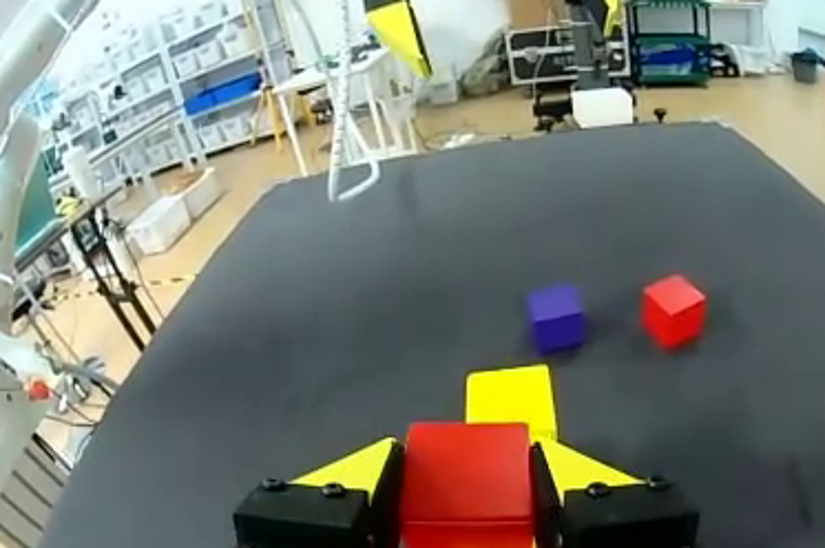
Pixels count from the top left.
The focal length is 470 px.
How much is the distance from the purple cube at [554, 308] to the red cube at [673, 303]? Measure in inches.
2.9
For my lab report, what is the width of the purple cube at [554, 308]? Measure in inches.
1.3
